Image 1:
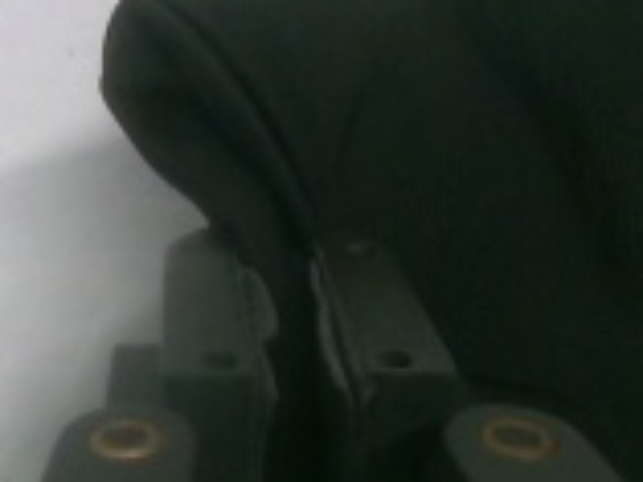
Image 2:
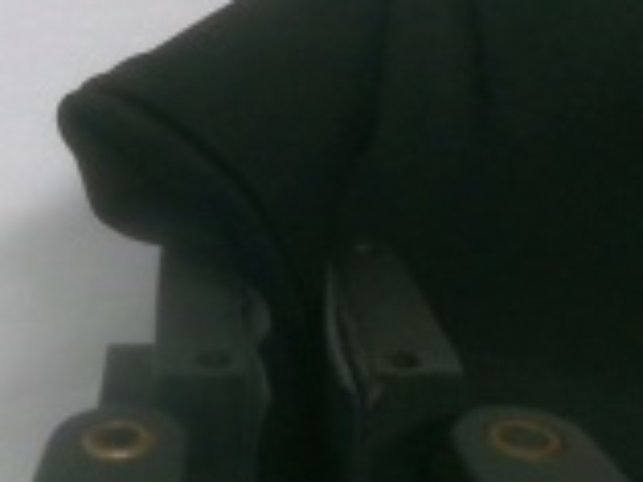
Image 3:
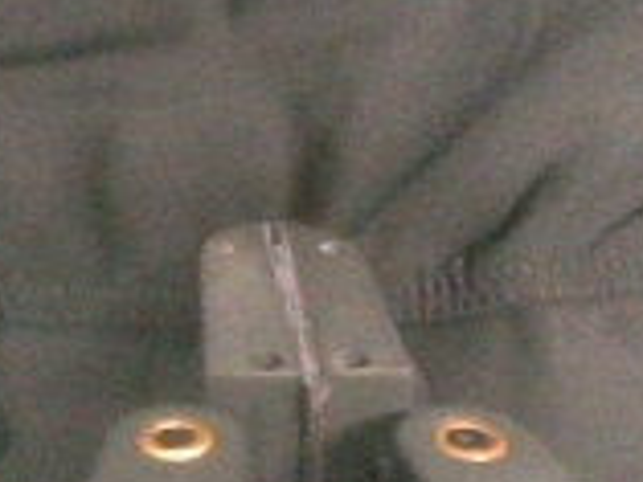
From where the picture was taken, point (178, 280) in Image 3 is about 14cm away.
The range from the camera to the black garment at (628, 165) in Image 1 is 18cm.
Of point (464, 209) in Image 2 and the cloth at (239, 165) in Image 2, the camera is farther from point (464, 209) in Image 2.
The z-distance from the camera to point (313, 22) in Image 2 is 13cm.
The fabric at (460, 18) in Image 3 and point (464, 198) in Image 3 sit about 3cm from each other.
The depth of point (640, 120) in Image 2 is 17cm.
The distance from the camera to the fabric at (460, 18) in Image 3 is 14cm.
